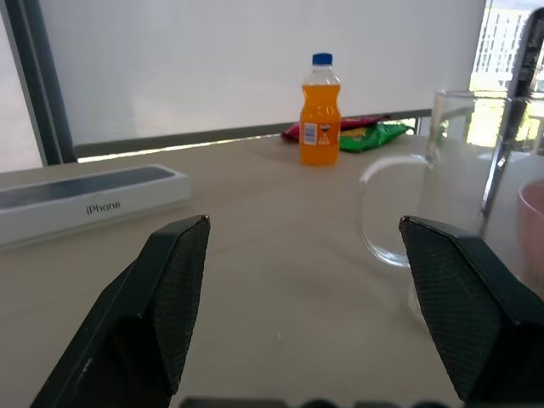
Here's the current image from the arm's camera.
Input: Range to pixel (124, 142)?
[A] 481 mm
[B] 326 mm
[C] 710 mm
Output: [C] 710 mm
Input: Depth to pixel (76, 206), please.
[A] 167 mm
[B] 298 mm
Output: [B] 298 mm
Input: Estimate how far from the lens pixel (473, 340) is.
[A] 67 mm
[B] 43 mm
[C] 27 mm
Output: [A] 67 mm
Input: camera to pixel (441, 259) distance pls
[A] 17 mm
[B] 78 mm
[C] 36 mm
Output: [B] 78 mm
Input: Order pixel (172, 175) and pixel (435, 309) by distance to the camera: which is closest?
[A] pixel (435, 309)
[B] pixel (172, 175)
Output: [A] pixel (435, 309)
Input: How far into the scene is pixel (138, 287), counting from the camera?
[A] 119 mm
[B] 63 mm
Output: [B] 63 mm
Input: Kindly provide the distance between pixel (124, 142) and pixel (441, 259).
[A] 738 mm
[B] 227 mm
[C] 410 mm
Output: [A] 738 mm
